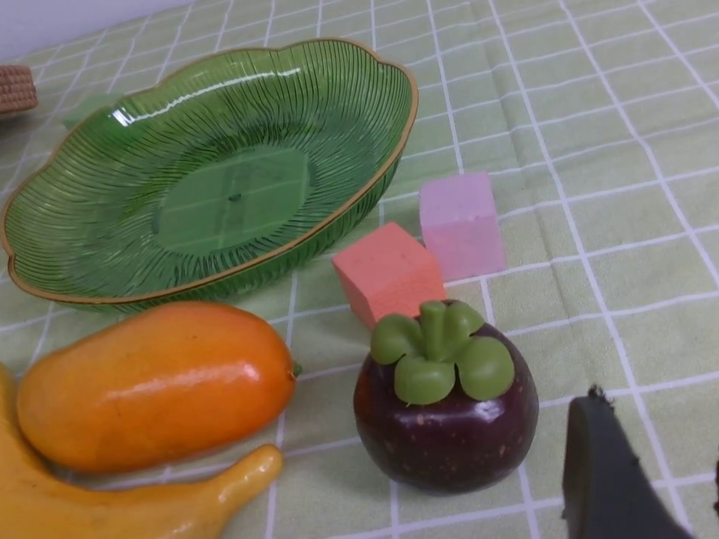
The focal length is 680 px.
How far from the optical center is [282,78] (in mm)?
488

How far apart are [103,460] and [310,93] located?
0.293m

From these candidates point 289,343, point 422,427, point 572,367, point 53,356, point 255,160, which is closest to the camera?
point 422,427

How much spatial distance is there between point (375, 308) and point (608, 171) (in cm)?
15.7

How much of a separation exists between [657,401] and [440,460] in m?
0.094

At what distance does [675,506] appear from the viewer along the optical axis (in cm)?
22.1

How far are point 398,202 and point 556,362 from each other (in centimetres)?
15.0

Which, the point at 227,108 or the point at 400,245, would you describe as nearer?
the point at 400,245

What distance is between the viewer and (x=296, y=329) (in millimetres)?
336

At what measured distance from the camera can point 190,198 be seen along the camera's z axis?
1.488ft

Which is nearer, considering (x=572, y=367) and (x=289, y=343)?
(x=572, y=367)

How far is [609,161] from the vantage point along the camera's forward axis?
0.359 meters

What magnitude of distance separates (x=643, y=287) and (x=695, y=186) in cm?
7.3

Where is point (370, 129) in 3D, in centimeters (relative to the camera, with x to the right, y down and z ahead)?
(0.7, -8.9, 43.4)

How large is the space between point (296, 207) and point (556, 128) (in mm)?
161

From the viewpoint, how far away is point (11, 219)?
1.342 feet

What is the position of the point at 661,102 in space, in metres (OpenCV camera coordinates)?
(0.174, -0.096, 0.384)

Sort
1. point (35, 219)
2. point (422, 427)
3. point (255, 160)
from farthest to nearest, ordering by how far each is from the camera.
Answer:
1. point (255, 160)
2. point (35, 219)
3. point (422, 427)

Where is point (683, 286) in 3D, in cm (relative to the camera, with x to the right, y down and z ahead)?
(13.9, 0.7, 28.5)

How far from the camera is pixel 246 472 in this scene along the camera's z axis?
0.262 metres

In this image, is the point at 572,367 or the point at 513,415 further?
the point at 572,367

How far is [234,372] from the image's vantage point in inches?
10.54

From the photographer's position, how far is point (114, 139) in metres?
0.479
